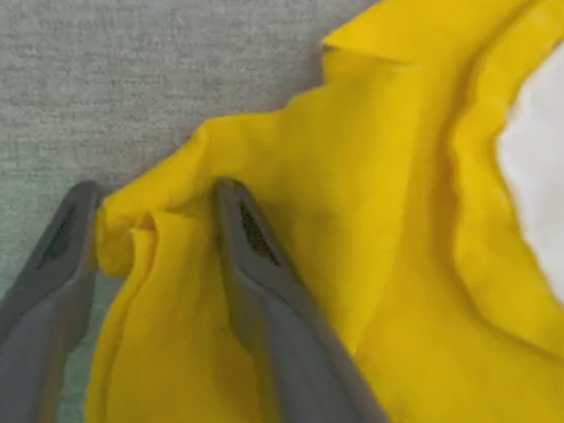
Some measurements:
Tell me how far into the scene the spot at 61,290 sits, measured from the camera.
It's about 7.2cm away.
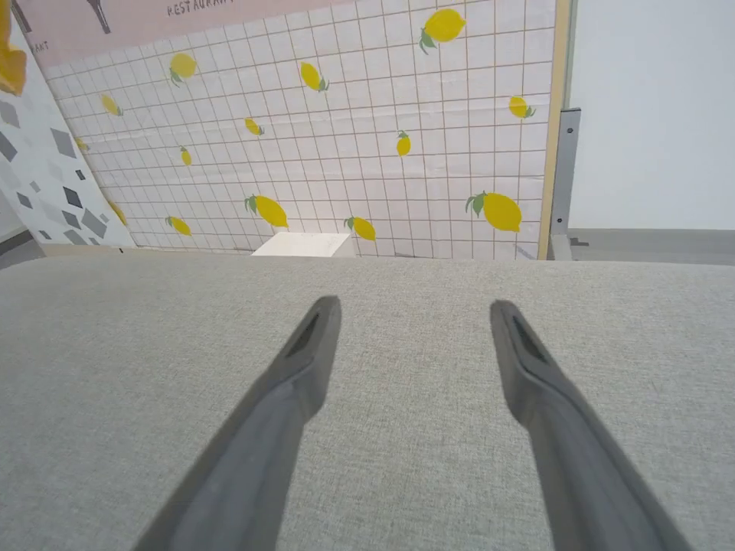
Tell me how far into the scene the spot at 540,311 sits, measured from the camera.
It's about 27.3cm away.
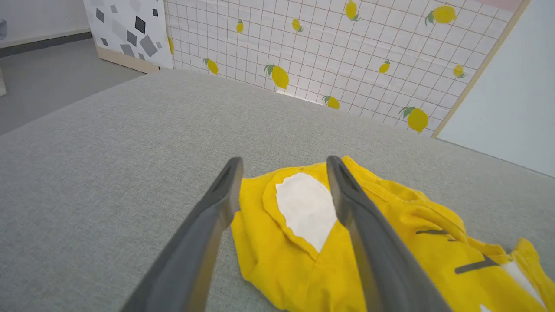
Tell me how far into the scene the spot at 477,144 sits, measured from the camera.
It's about 97.6cm away.
